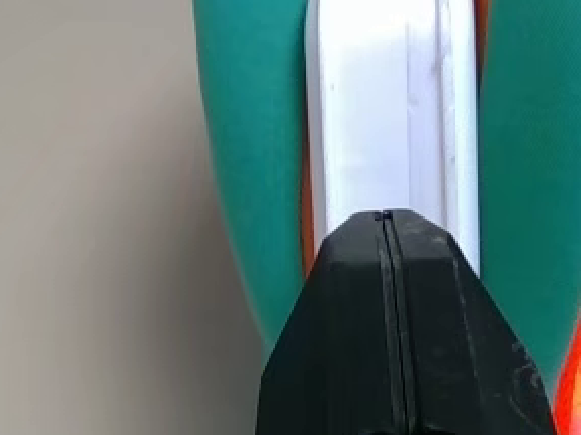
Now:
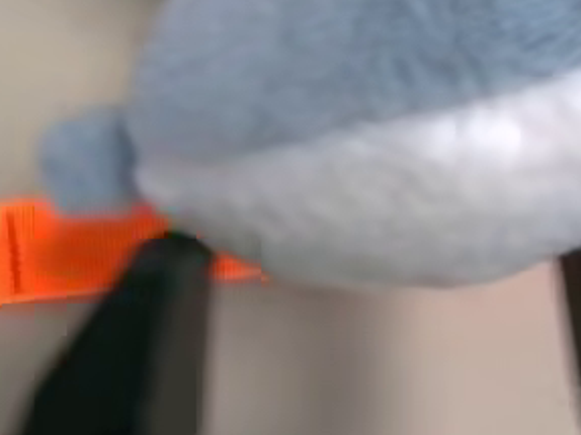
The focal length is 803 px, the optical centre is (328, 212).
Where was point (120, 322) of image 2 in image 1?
on the gripper
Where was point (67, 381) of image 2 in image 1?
on the gripper
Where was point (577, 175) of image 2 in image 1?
out of view
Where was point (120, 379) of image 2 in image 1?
on the gripper
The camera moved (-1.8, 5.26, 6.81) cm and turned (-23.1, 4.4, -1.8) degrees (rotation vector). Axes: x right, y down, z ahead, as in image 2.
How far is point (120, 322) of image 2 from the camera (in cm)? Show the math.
Same point in image 1: it moves with the camera, so can't triangulate
Depth ~ 9.6 cm
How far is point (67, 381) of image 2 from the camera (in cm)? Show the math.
Same point in image 1: it moves with the camera, so can't triangulate
Depth ~ 8.8 cm
